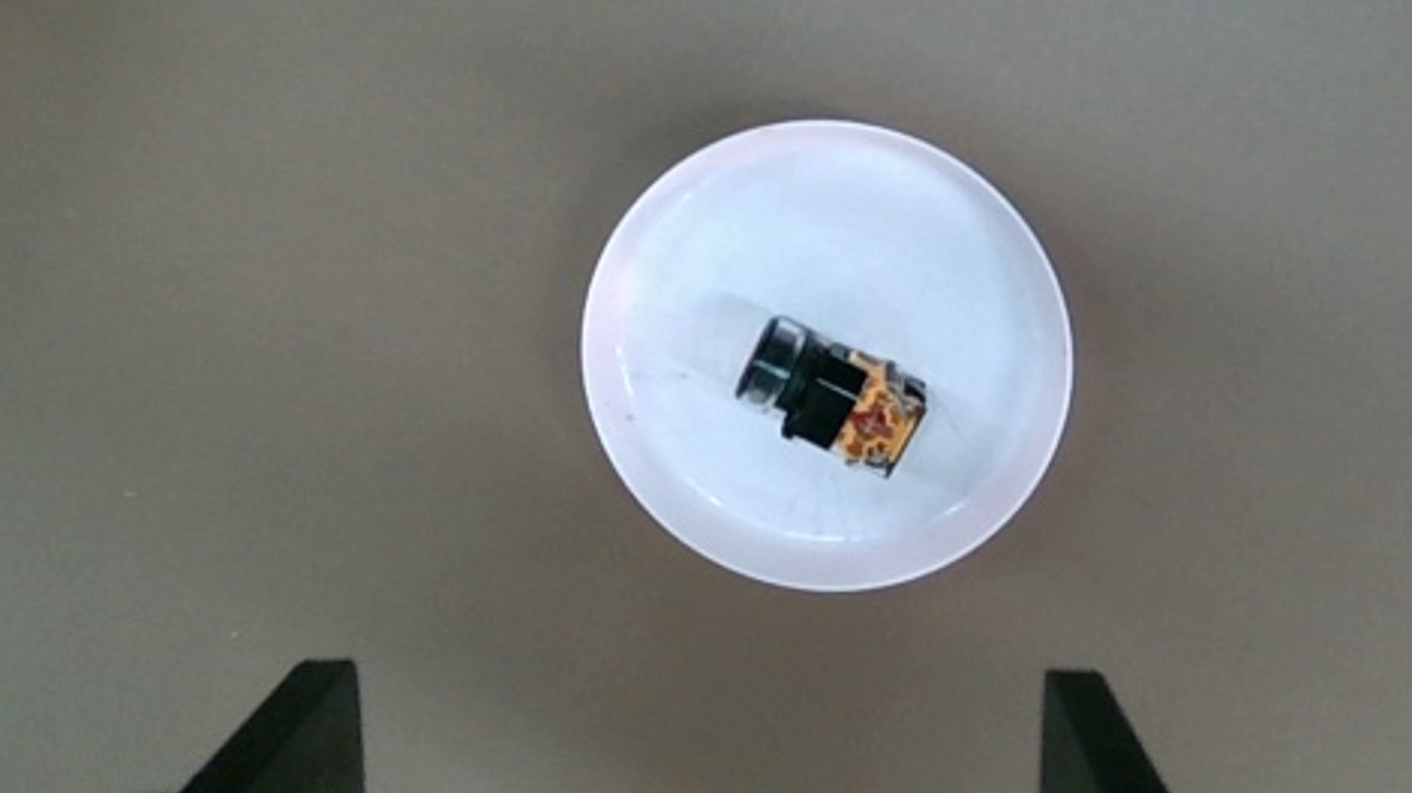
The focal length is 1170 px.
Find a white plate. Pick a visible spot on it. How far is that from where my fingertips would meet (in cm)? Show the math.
Where the fingertips would meet: pixel (712, 698), depth ~ 16.4 cm
White plate: pixel (857, 232), depth ~ 43.4 cm
Forward = object depth - fingertip depth = 43.4 - 16.4 = 27.0 cm
Right of the fingertips ~ 3.6 cm
Down from the fingertips ~ -7.5 cm
Total distance = sqrt(forward**2 + right**2 + down**2) = sqrt(27.0**2 + 3.6**2 + (-7.5)**2) = 28.3 cm
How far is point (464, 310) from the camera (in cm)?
47.5
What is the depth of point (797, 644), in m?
0.476
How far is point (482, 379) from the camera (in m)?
0.479
